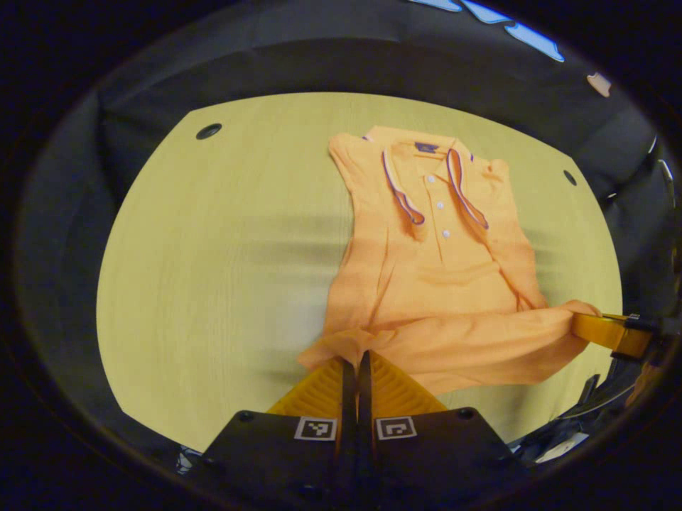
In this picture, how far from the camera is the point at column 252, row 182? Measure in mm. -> The point at column 252, row 182 sits about 316 mm away.
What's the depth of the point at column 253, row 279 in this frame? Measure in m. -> I'd estimate 0.257 m.
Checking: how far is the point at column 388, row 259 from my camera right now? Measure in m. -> About 0.262 m.
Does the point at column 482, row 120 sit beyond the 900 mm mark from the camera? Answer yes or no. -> No
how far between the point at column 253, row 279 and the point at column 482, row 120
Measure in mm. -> Roughly 649 mm.
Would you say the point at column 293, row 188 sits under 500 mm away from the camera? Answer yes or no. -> Yes
